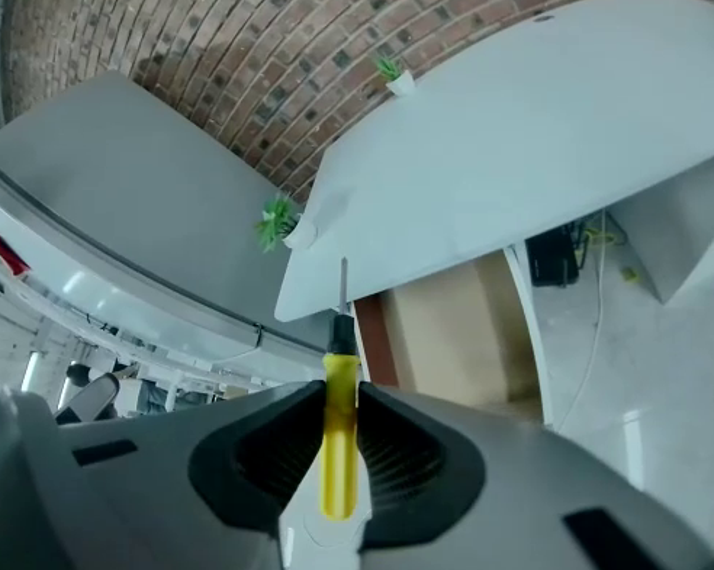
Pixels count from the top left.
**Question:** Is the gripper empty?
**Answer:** No, it holds a screwdriver.

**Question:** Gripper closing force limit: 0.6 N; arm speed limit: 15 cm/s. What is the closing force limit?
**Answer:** The gripper closing force limit is 0.6 N.

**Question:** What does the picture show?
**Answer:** A gripper holds a yellow-handled screwdriver above an open drawer beside a white tabletop with small potted plants.

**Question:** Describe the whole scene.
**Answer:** A wide-angle view looks past a gripper holding a screwdriver with a yellow and black handle. Beyond it are an open drawer, a white tabletop and a grey surface, with two small green plants in white pots. A brick wall runs along the top, and a cable and a black object lie on the pale floor at the right.

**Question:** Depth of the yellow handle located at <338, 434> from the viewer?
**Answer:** 10.4 cm

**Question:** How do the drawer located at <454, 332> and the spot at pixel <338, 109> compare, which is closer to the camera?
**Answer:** the drawer located at <454, 332>

